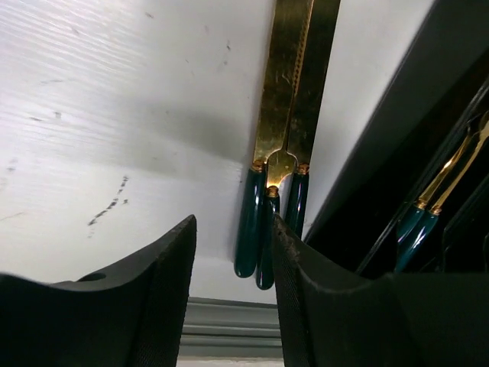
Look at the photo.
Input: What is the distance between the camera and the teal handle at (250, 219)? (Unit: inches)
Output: about 7.1 in
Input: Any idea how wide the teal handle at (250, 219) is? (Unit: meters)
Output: about 0.013 m
